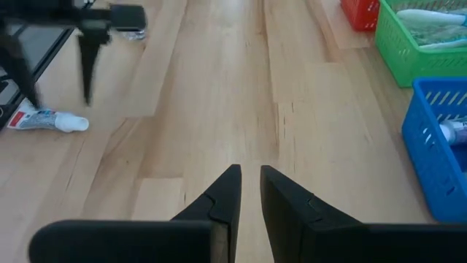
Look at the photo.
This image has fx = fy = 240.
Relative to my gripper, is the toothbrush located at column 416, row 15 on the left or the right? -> Should be right.
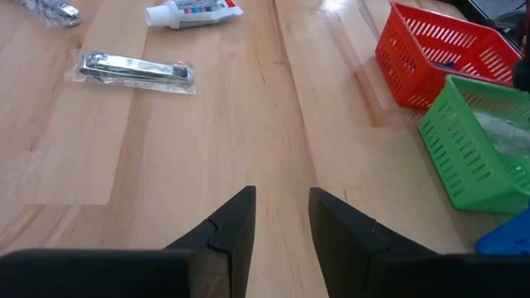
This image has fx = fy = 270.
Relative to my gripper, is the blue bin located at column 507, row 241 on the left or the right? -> Should be right.
